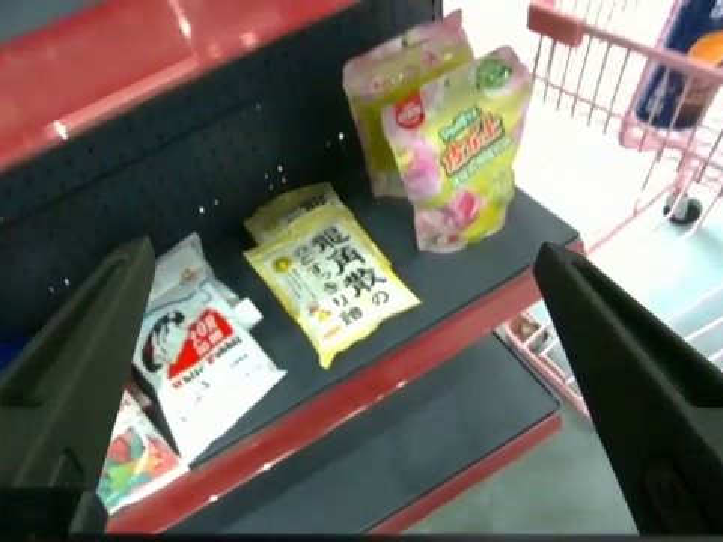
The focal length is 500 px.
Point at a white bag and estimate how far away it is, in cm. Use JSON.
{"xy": [199, 347], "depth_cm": 55.0}
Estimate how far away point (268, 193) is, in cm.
69.7
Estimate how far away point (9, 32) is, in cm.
19.8
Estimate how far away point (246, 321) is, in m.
0.579
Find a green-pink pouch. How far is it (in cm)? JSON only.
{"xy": [448, 122], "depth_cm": 51.1}
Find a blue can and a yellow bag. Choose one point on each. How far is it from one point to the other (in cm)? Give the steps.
Blue can: at (695, 44), depth ≈ 46.8 cm
Yellow bag: at (335, 286), depth ≈ 57.8 cm
Offset across the image ≈ 40.4 cm
Depth offset = 57.8 − 46.8 = 11.0 cm
Straight-line distance = √(offset across the image² + depth offset²) = √(40.4² + 11.0²) = 41.9 cm
